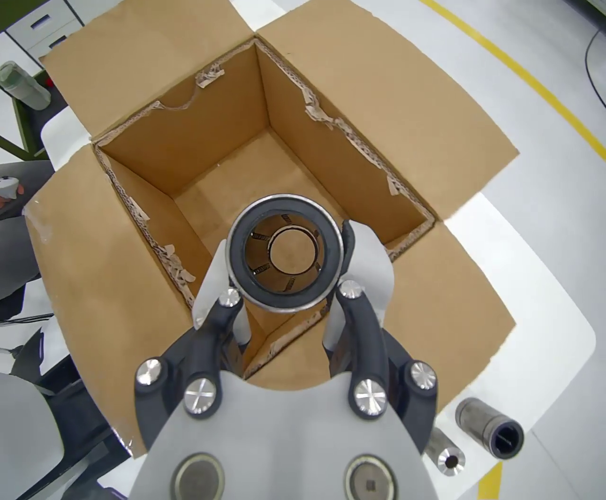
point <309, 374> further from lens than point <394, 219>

no

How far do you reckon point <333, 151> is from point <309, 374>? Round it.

24 cm

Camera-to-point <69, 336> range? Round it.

20 cm

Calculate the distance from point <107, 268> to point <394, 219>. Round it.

30 cm

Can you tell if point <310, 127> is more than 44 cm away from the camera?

no

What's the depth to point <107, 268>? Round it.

21 cm

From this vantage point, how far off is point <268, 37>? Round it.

25 cm

